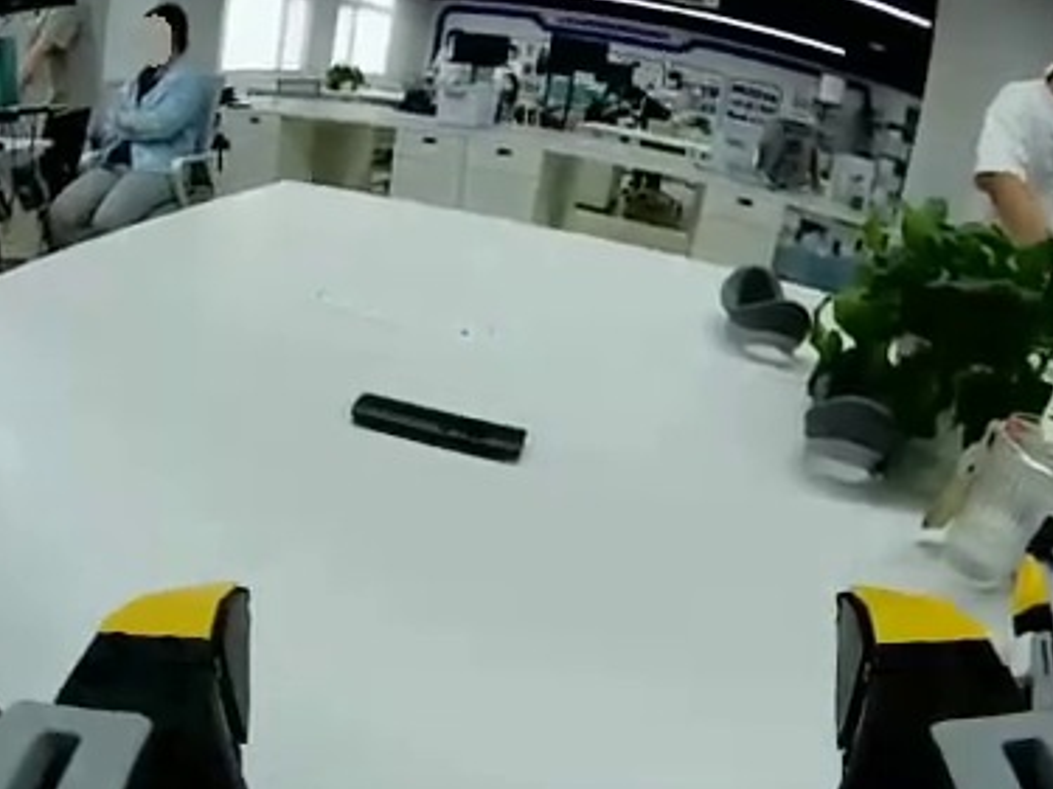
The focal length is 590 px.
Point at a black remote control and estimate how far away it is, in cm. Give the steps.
Pixel: (439, 425)
Edges: (351, 408), (523, 449)
Span in pixels = √((523 − 351)² + (449 − 408)²) = 177 px
Real span ≈ 15.2 cm
Depth = focal length × real span / span in pixels = 590 × 15.2 / 177 = 50.7 cm
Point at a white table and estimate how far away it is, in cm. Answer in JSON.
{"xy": [579, 607], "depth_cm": 34.5}
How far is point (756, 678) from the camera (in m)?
0.303
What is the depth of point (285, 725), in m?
0.229
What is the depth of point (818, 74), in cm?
432.7
